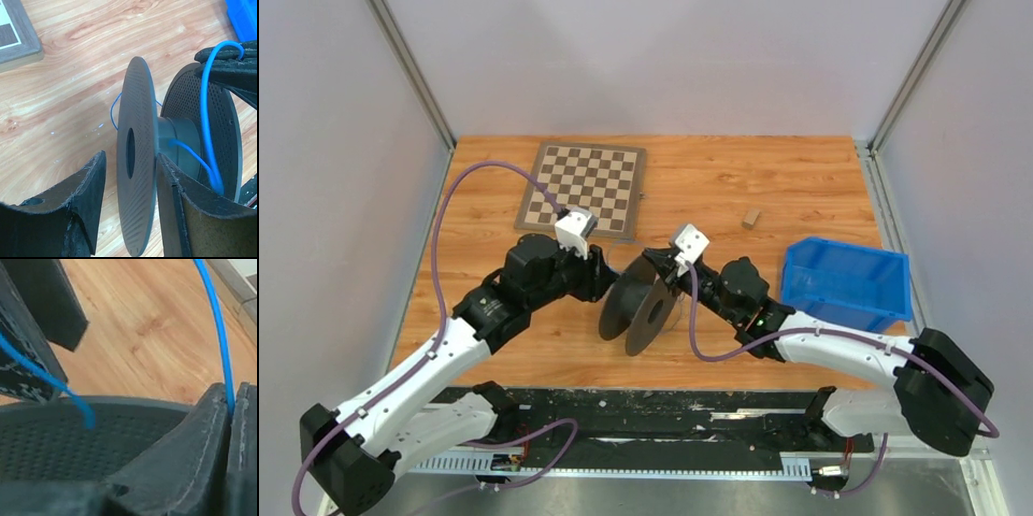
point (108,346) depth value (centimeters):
45.1
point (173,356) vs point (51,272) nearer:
point (51,272)
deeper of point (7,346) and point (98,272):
point (98,272)
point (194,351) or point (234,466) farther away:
point (194,351)
